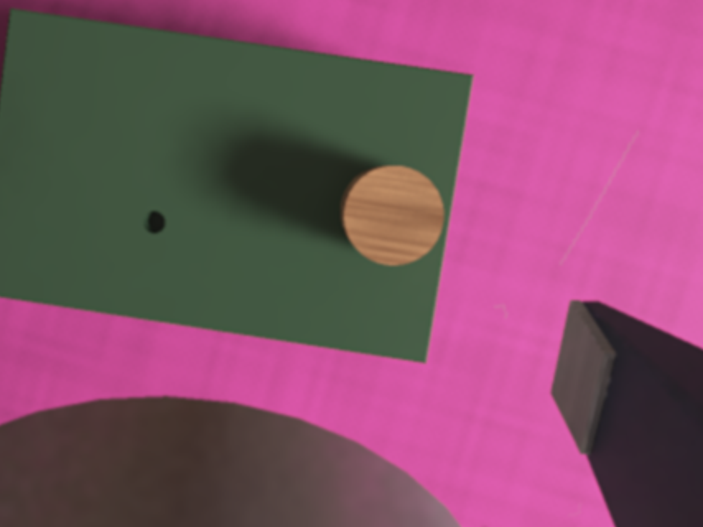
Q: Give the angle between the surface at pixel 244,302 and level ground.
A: around 0 degrees
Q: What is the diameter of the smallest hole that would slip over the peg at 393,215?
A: around 2 cm
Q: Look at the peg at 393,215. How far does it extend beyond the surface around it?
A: around 2 cm
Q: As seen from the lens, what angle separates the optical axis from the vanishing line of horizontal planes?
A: around 83 degrees
